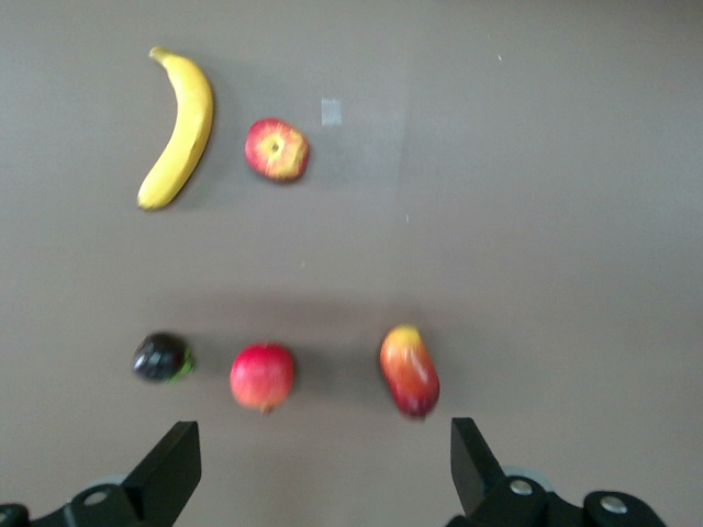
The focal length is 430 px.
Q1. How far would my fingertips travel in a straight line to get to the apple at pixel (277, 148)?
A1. That's about 37.1 cm.

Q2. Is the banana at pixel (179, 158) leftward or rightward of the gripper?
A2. Looks like left.

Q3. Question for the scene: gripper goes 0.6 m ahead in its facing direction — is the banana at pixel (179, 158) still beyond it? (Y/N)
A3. N

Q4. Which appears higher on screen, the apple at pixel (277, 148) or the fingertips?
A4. In the photo, the apple at pixel (277, 148) appears higher than the fingertips.

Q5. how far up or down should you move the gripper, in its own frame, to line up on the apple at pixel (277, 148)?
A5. Move the gripper 16.7 cm up.

